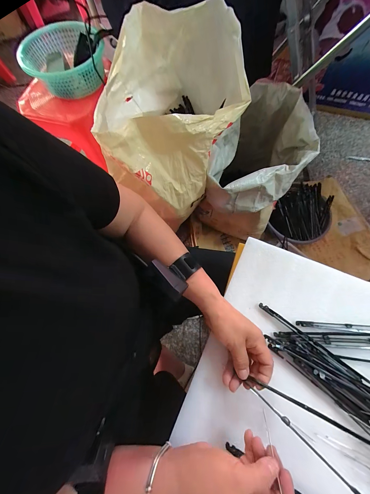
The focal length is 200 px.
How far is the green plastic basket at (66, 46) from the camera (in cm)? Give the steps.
Endpoints: (16, 57), (102, 57)
Real span ≈ 26.6 cm
Span in pixels = 102 − 16 = 86 px
Distance from the camera = focal length × real span / span in pixels = 200 × 26.6 / 86 = 61.9 cm
